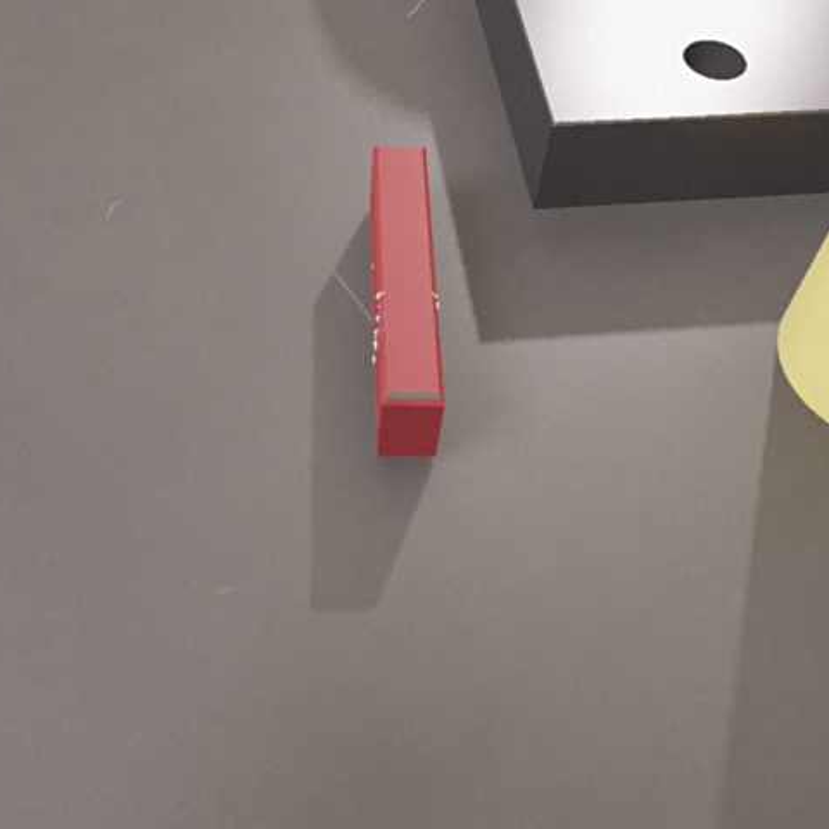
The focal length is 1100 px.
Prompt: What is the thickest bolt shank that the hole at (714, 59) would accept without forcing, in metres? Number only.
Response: 0.012

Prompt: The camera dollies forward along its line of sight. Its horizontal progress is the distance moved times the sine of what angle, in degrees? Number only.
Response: 35

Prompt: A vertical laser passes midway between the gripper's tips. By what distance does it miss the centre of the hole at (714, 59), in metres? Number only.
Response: 0.151

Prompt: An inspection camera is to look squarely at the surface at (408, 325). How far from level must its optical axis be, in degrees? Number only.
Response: 90

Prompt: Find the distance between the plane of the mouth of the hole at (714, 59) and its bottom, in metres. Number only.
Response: 0.005

